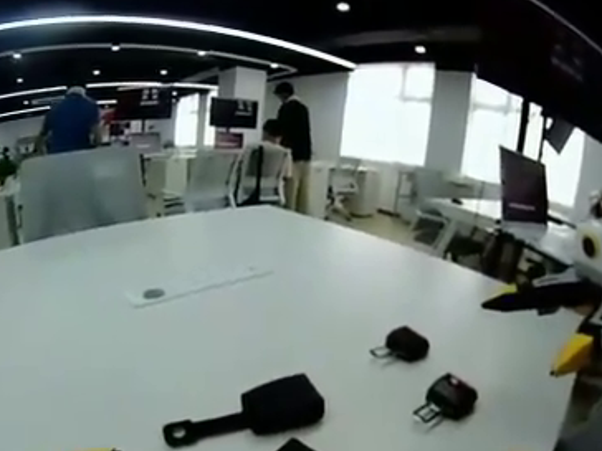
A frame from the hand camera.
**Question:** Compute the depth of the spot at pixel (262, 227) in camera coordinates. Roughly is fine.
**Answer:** 41 inches

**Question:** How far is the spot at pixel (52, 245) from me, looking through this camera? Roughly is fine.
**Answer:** 30 inches

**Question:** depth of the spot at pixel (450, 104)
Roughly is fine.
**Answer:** 173 inches

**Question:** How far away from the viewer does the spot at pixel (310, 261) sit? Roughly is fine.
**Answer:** 30 inches

